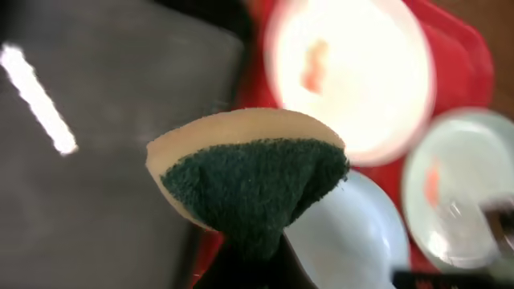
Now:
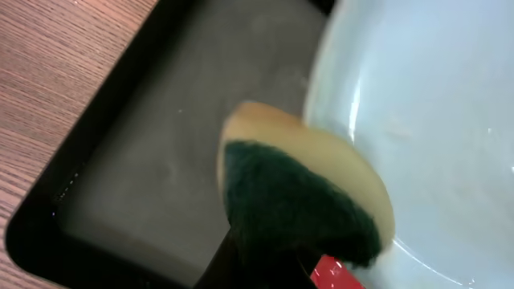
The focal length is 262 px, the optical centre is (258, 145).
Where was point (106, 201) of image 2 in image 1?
out of view
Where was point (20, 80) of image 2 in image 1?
out of view
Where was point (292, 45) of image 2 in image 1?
[126, 39]
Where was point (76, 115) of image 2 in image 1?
out of view
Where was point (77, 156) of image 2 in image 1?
out of view
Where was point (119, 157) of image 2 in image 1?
out of view
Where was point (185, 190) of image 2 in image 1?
[50, 217]
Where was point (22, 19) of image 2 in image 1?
out of view
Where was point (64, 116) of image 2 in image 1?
out of view
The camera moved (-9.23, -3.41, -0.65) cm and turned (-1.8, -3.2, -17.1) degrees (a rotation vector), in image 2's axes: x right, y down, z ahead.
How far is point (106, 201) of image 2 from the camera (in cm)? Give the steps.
Same point in image 1: out of view, so can't triangulate
Estimated depth ≈ 19.1 cm
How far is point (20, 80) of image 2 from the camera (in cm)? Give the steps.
Same point in image 1: out of view, so can't triangulate
Estimated depth ≈ 17.3 cm
